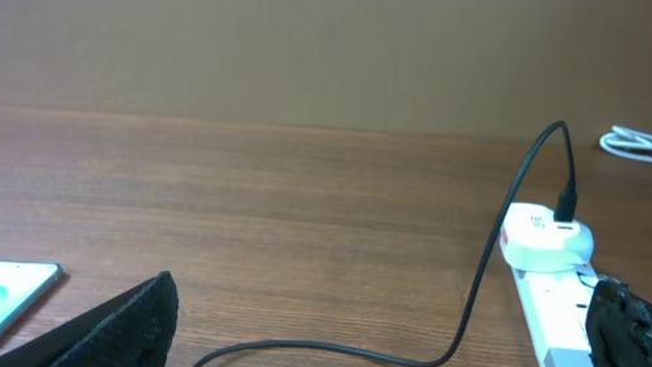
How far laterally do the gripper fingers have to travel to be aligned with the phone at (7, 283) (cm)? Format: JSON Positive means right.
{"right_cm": -28.8}
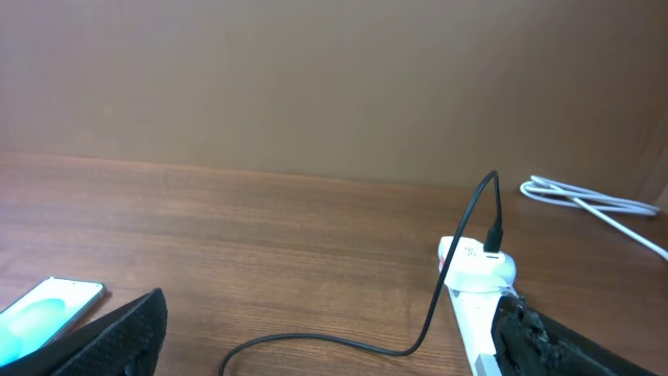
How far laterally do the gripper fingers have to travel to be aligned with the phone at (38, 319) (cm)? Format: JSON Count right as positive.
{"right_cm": -26.4}
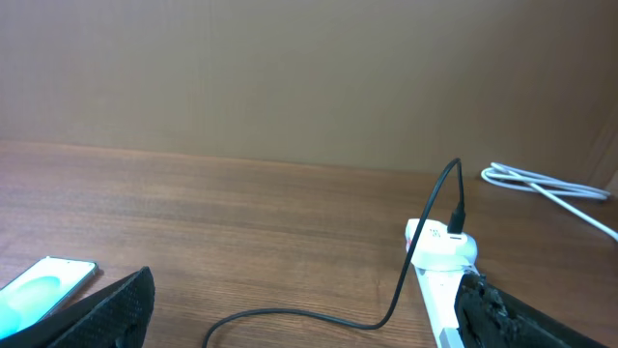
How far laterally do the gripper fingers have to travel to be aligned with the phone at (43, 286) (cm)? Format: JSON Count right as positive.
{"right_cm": -26.3}
